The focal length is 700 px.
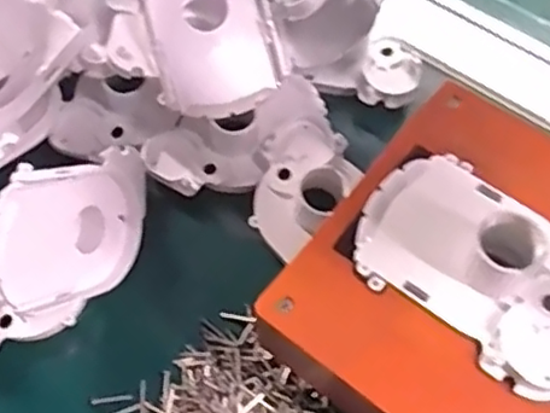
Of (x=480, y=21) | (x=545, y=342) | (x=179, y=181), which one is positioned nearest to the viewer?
(x=545, y=342)

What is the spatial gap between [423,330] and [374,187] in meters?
0.065

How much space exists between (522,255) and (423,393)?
0.216ft

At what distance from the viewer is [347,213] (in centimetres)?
30.7

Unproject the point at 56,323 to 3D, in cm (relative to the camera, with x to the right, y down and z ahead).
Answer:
(-11.0, 5.8, 34.9)

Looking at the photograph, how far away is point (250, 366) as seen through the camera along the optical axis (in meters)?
0.345

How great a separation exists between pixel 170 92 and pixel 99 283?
0.104 meters

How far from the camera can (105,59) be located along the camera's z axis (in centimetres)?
36.5

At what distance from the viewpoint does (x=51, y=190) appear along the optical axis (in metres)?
0.316

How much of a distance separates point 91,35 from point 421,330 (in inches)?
9.54

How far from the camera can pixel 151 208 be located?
387 millimetres

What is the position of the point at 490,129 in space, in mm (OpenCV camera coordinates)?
(99, -35, 329)

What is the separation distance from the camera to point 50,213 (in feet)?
1.043

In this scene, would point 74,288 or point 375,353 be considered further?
point 74,288

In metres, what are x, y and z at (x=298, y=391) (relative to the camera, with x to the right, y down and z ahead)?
(0.011, 0.088, 0.340)

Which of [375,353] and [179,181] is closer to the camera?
[375,353]

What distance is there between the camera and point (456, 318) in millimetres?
286

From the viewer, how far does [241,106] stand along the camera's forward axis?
370 mm

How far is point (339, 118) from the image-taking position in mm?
427

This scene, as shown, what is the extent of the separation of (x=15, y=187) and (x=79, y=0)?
0.434 ft

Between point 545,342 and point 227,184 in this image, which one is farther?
point 227,184

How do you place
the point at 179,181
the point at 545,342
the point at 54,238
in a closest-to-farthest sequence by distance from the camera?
the point at 545,342
the point at 54,238
the point at 179,181

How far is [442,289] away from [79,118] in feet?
0.754
